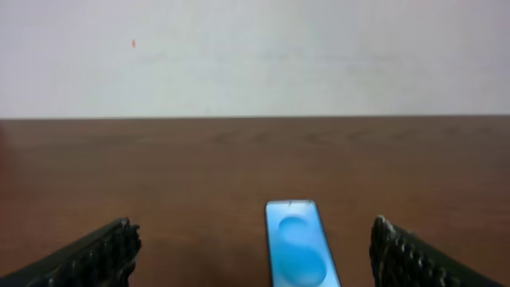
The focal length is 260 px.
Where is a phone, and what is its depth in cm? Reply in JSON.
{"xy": [301, 264], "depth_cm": 29.9}
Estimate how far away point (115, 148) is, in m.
0.503
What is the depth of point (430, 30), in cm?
55.3
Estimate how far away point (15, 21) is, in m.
0.500
